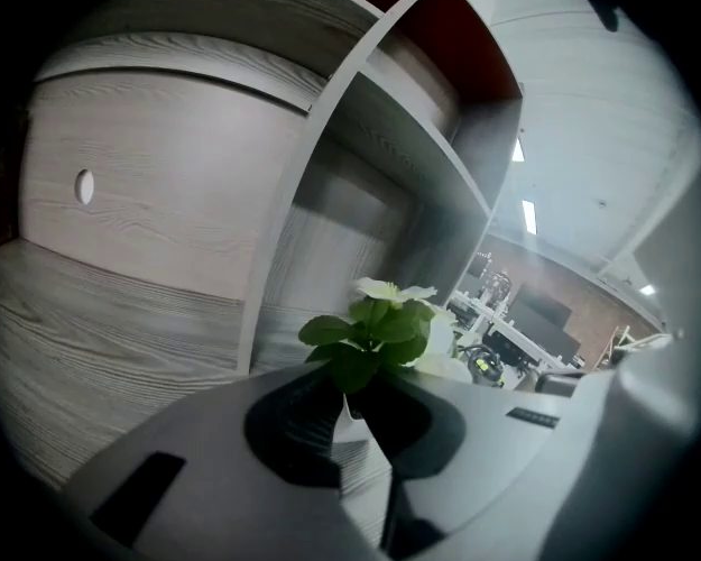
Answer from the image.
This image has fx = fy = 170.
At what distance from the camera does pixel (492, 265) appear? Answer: 214.7 centimeters
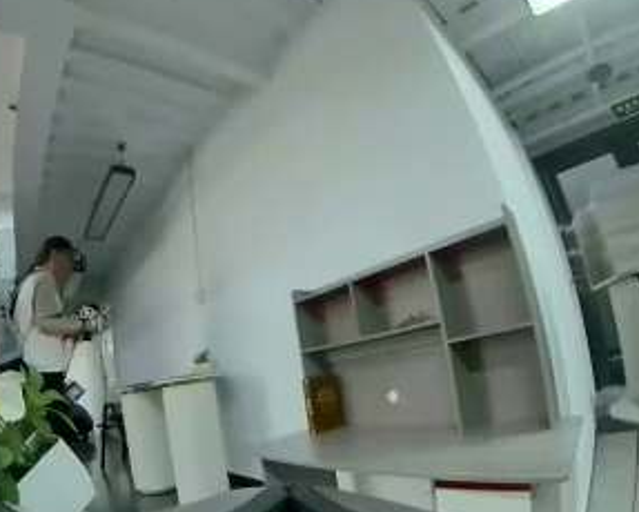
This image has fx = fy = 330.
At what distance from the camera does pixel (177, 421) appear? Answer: 148.0 centimeters
